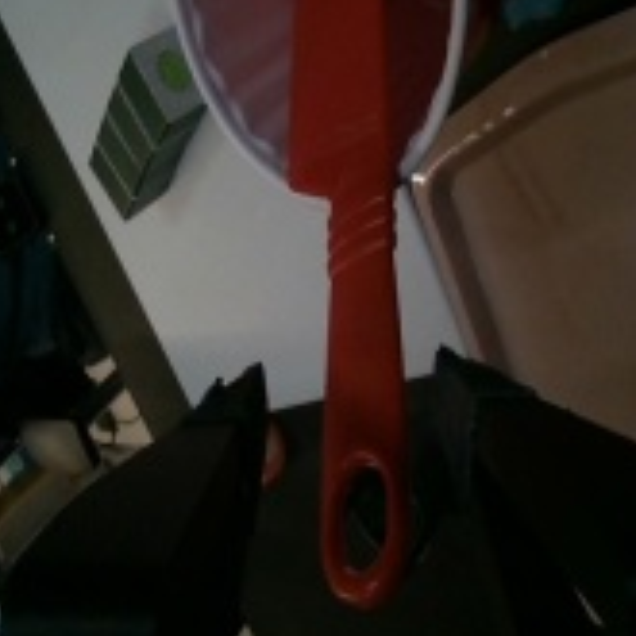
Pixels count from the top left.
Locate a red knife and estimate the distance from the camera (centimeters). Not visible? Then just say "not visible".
[344, 252], 16 cm

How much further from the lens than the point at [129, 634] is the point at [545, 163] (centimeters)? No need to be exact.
approximately 18 cm

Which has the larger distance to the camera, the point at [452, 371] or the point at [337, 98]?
the point at [337, 98]

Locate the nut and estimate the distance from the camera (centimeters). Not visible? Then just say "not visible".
not visible

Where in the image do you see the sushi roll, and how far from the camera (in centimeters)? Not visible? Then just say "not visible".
not visible

